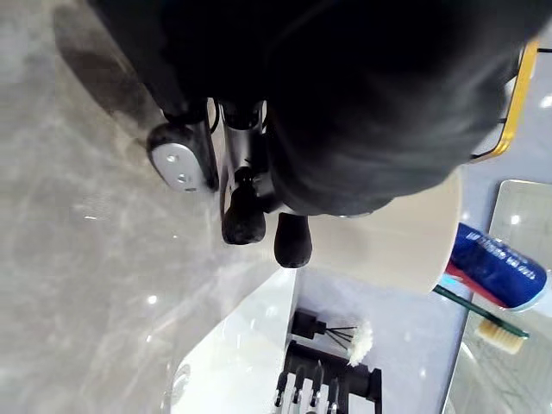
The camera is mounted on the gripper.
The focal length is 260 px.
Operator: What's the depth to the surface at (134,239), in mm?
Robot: 81 millimetres
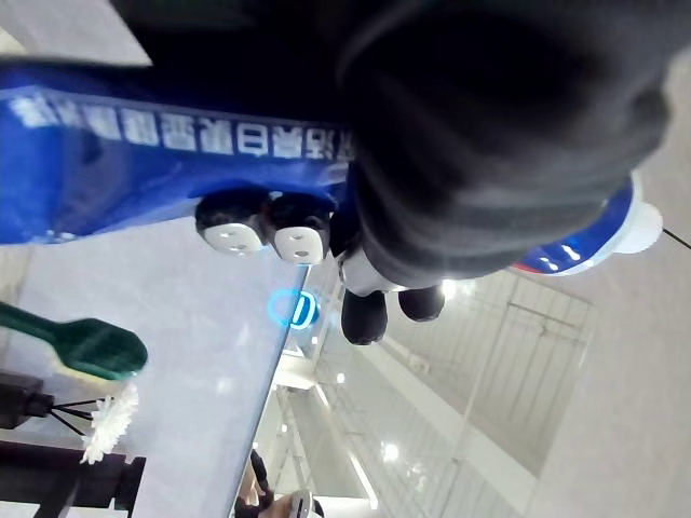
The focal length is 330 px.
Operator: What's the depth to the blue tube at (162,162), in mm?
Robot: 71 millimetres
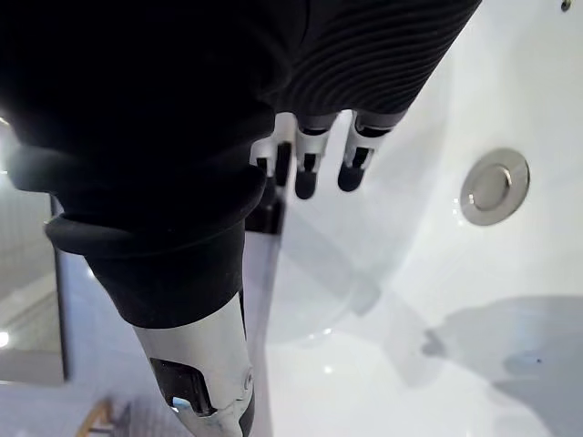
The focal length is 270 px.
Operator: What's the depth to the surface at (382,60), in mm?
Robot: 66 millimetres
